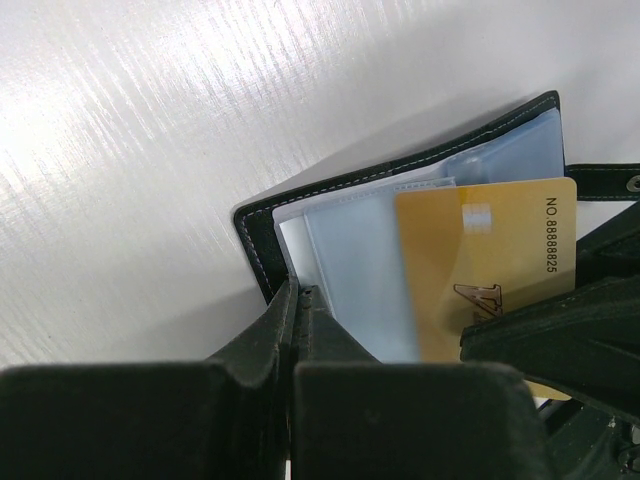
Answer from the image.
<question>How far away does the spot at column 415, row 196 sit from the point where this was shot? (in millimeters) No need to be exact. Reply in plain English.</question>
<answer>About 129 millimeters from the camera.</answer>
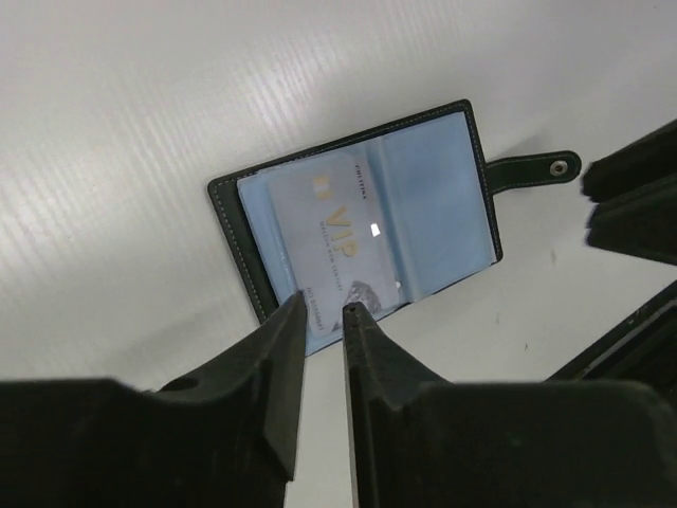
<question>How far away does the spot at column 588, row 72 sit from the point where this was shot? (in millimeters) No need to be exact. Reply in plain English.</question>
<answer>About 281 millimeters from the camera.</answer>
